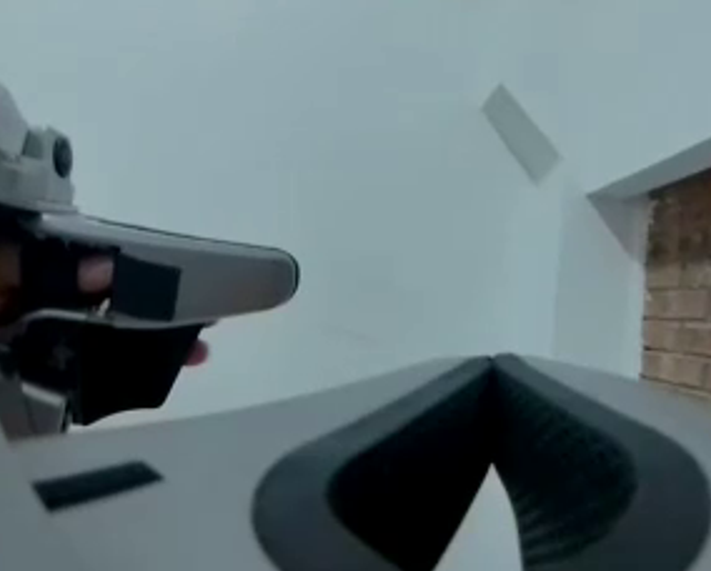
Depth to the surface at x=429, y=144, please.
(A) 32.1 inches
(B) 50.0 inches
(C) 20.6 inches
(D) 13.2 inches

(A)

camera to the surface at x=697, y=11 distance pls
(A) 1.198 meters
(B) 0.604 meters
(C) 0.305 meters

(C)

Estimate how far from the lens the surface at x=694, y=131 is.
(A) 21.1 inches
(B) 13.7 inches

(B)

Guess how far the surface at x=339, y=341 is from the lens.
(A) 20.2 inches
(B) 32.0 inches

(B)

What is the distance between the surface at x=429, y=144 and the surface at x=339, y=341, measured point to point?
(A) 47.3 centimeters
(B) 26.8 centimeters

(A)

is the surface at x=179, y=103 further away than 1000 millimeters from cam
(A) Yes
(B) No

(B)

